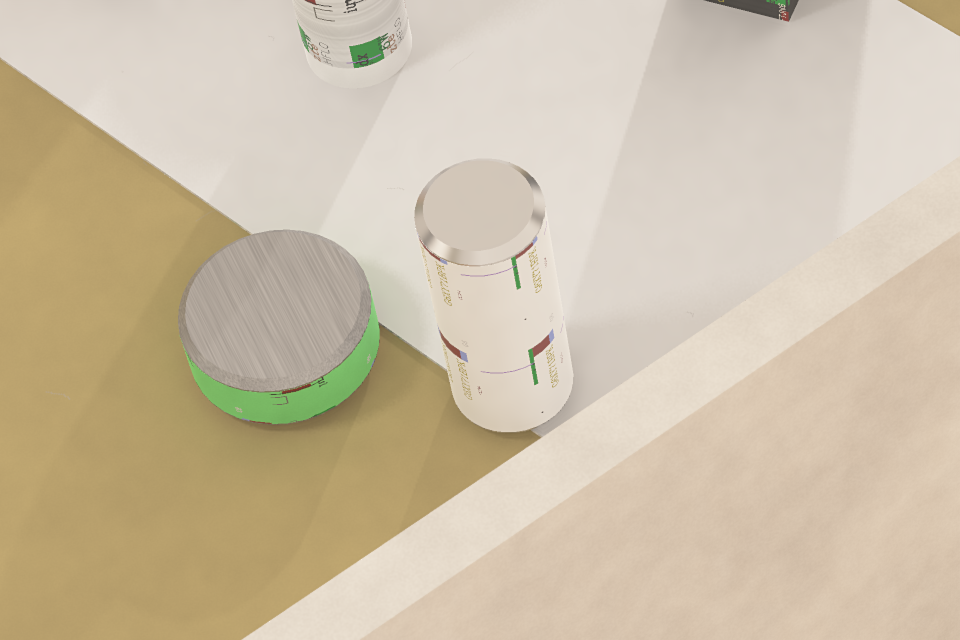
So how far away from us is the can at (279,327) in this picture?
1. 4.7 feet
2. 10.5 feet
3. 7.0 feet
1.
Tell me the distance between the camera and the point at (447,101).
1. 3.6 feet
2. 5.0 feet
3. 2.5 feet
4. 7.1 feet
2.
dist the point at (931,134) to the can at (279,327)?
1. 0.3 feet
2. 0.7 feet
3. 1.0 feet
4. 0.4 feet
3.
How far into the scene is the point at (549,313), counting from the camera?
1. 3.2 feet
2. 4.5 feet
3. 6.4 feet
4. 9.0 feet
2.
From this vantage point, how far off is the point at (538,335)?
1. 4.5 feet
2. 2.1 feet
1.
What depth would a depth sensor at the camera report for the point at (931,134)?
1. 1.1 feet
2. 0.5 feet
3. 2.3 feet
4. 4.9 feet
4.
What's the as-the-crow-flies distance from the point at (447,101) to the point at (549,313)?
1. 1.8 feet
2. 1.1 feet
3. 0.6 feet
3.
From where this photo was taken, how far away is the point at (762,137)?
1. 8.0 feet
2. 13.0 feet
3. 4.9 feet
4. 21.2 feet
3.
